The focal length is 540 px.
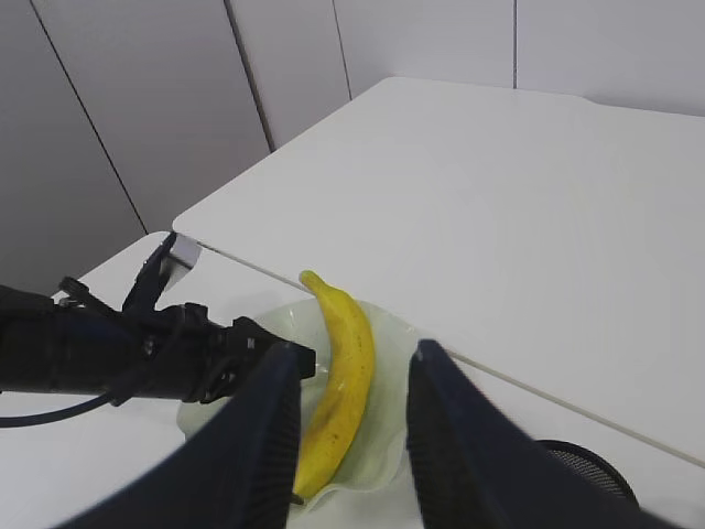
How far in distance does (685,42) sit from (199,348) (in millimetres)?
791

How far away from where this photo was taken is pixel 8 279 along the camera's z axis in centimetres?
120.7

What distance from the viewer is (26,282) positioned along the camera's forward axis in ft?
4.08

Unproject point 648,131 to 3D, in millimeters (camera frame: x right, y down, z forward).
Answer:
(431, -164, 801)

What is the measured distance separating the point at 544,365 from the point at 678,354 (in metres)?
0.12

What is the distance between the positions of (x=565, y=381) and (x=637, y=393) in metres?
0.06

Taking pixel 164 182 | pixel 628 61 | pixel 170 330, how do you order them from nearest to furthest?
pixel 170 330, pixel 628 61, pixel 164 182

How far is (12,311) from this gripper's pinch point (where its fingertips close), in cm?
30.5

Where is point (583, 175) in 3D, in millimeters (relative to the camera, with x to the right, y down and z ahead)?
(311, -93, 741)

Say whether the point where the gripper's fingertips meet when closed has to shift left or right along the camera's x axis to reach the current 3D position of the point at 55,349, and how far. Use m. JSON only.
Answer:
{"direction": "left", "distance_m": 0.192}

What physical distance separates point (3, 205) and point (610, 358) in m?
1.22

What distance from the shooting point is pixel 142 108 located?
1.38 metres

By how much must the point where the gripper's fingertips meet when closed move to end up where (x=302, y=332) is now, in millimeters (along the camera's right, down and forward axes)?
(-53, 66, 436)

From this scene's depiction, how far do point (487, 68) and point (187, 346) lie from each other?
824 mm

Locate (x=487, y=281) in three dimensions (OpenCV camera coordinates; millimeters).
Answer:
(150, 43, 609)

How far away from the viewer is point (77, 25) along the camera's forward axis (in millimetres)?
1223

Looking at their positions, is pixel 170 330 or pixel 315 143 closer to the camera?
pixel 170 330

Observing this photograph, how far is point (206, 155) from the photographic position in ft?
5.05

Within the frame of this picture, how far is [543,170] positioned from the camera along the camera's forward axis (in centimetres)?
77.2

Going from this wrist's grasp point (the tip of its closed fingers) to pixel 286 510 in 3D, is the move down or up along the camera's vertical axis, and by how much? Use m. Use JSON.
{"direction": "down", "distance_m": 0.025}

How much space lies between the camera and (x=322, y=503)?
0.44m

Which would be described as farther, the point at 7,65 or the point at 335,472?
the point at 7,65

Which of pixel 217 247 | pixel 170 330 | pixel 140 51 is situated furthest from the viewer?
pixel 140 51

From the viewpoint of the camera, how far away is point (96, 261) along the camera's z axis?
1.39 m

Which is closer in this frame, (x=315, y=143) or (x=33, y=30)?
(x=315, y=143)

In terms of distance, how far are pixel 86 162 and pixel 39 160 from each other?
11.4cm

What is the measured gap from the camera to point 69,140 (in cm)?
128.1
